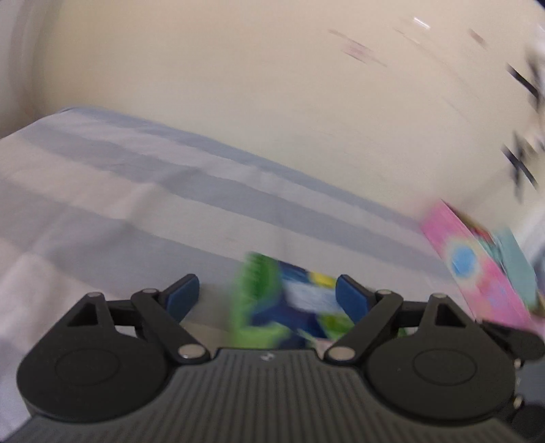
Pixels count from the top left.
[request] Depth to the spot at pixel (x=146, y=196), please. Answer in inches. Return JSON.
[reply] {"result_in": 8.3}
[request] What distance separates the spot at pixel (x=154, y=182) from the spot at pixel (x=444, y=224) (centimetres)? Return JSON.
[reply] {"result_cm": 45.8}
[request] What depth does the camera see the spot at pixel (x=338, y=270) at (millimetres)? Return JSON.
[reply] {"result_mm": 231}
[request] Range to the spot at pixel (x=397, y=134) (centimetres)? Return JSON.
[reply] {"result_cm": 37.3}
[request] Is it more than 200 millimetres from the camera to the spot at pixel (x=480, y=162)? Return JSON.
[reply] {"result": true}
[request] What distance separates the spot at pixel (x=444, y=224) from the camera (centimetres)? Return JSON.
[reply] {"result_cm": 37.7}
